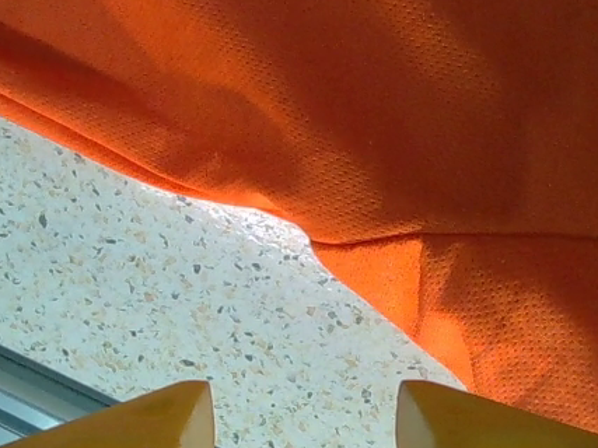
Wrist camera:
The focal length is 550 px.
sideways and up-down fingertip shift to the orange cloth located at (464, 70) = 3.8 centimetres to the right / 4.4 centimetres up.
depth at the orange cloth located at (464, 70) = 12.8 centimetres.
